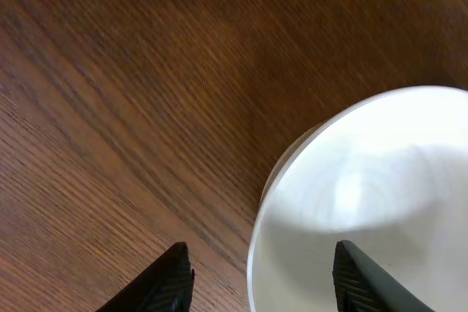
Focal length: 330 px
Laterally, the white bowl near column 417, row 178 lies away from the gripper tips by 76 mm right.
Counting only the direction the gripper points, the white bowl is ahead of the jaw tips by 66 mm.
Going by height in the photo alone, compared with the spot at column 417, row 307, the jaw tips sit higher.
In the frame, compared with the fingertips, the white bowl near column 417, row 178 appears higher.
